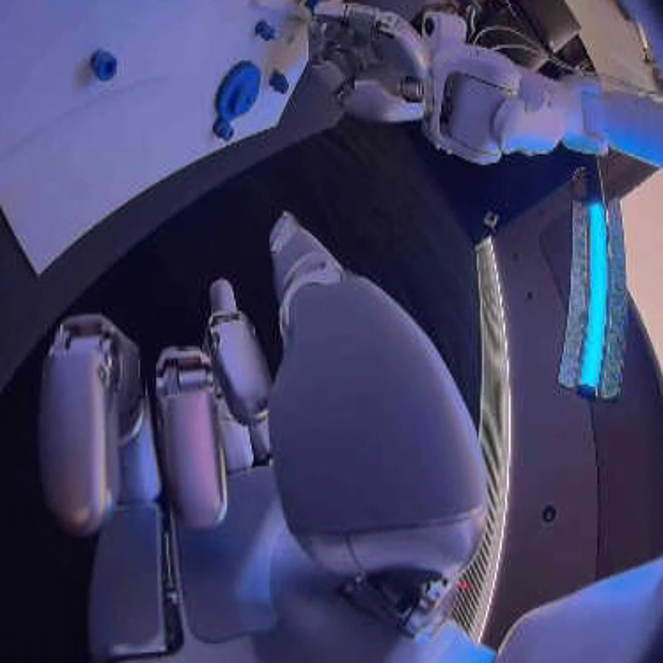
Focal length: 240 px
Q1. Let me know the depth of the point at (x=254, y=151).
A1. around 37.8 cm

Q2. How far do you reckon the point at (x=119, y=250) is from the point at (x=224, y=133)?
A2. around 17.7 cm

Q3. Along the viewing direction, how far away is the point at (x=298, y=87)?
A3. around 32.1 cm

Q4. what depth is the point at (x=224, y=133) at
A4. around 22.6 cm

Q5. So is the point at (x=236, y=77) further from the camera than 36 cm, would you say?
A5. nope

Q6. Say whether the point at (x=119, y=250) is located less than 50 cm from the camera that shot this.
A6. yep

